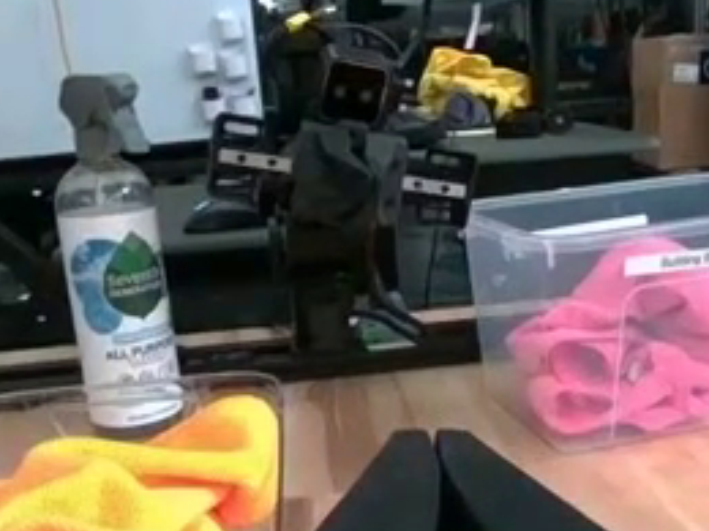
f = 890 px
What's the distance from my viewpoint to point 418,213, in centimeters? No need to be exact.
63
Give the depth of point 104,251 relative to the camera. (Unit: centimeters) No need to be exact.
64
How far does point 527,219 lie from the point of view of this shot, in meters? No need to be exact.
0.67
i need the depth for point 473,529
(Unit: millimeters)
80
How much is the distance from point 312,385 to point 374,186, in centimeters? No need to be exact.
25
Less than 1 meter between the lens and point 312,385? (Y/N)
Y.
